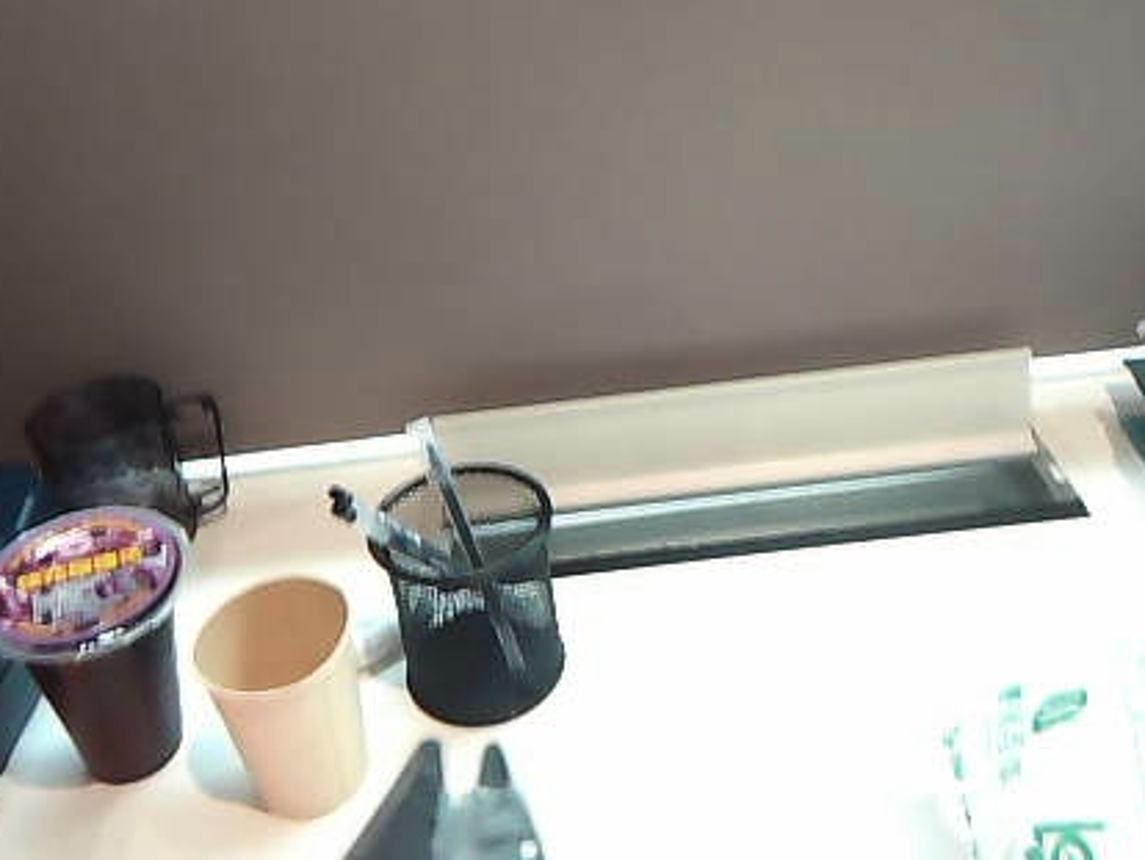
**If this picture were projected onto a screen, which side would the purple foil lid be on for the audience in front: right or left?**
left

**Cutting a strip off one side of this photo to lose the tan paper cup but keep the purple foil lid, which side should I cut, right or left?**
right

